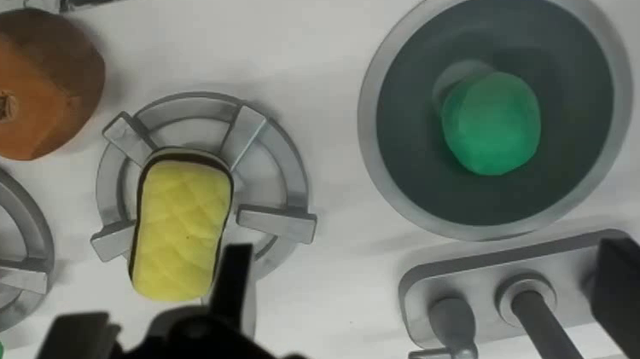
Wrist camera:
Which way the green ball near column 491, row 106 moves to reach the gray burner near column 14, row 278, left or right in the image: left.
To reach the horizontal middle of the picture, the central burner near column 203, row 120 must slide right.
